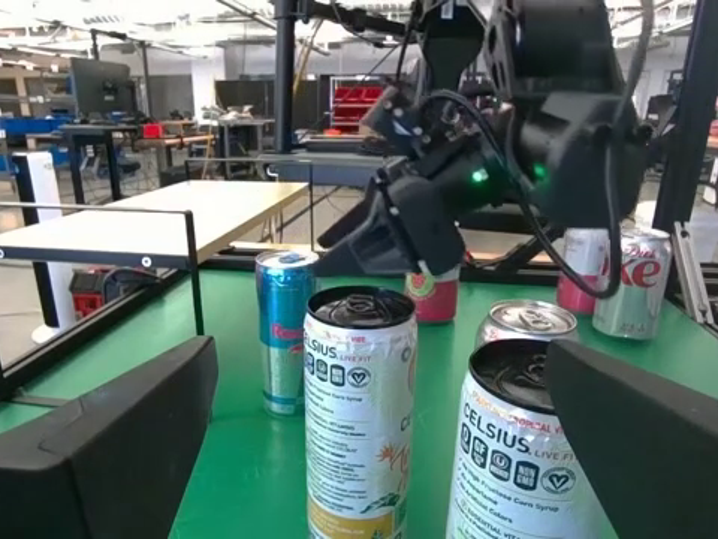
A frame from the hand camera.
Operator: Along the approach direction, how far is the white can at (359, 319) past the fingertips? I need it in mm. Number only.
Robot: 106
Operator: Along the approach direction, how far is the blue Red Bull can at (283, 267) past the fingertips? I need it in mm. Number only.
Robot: 245
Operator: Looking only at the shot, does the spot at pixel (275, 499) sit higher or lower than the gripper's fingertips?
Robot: lower
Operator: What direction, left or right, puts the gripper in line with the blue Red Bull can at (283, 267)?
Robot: left
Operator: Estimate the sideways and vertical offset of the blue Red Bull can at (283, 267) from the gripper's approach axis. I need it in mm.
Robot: left: 53 and down: 64
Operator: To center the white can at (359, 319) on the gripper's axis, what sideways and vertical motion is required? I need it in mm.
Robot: left: 1 and down: 41
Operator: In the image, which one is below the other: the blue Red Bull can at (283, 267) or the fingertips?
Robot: the fingertips
